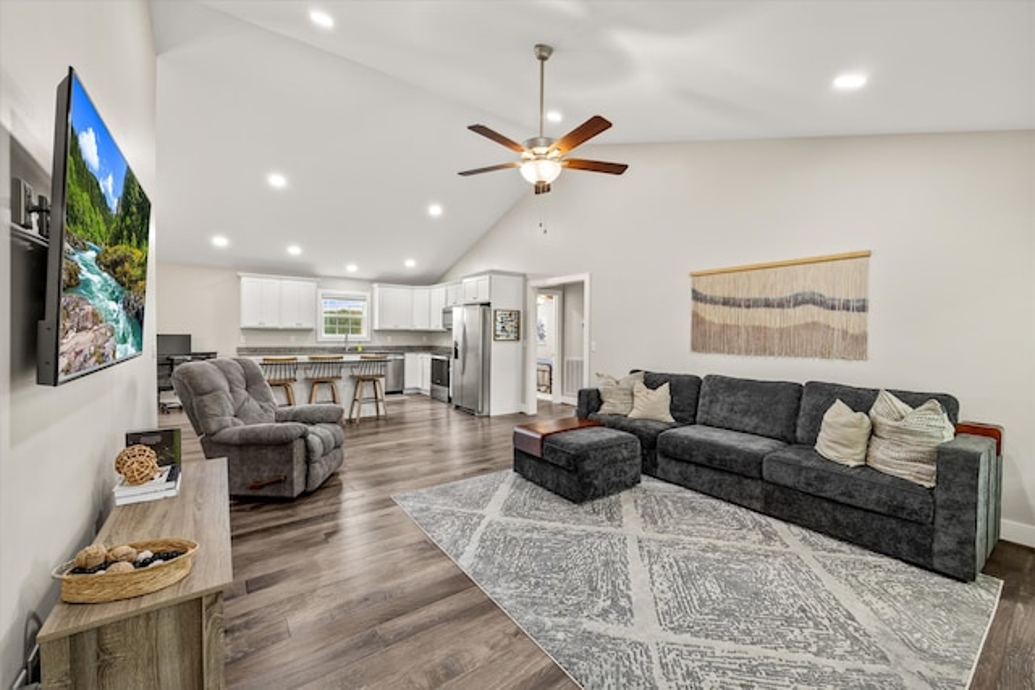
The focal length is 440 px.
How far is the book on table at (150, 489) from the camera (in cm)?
189.2
